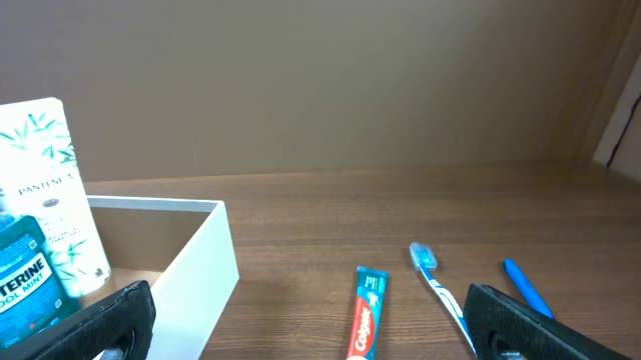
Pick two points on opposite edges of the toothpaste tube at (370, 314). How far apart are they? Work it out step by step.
Physical size ≈ 2.4 cm
Edges: (354, 313), (380, 316)
Apparent size = √((380 - 354)² + (316 - 313)²) = 26 px
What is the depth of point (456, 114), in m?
0.590
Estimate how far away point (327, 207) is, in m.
0.506
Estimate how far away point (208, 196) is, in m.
0.555
